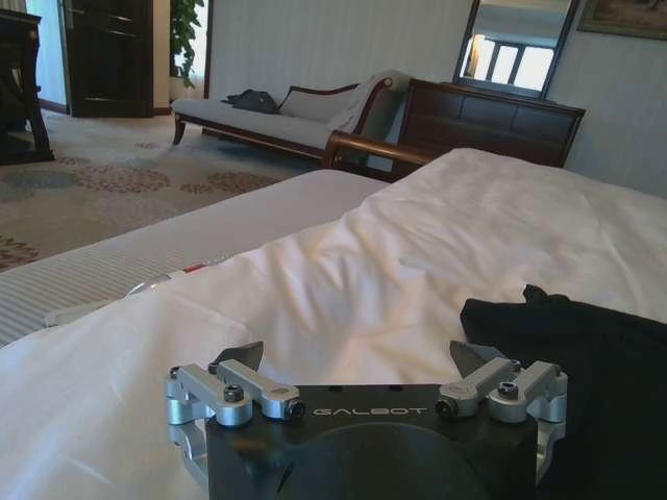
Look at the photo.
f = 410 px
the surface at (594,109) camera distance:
281 centimetres.
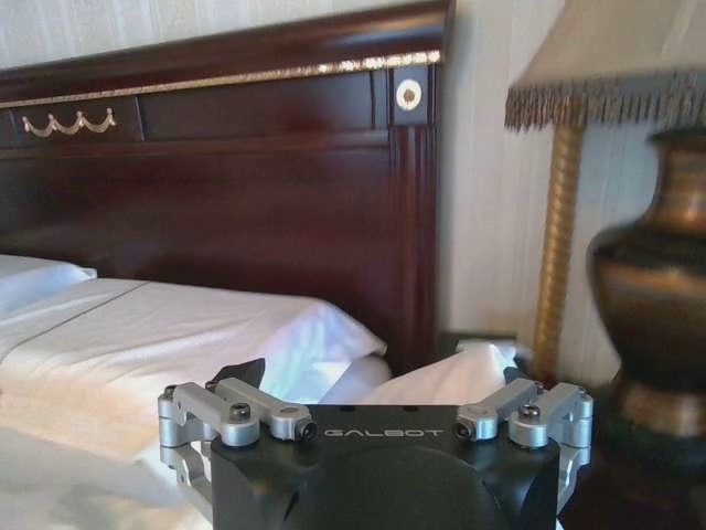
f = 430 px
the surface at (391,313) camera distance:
96 centimetres.
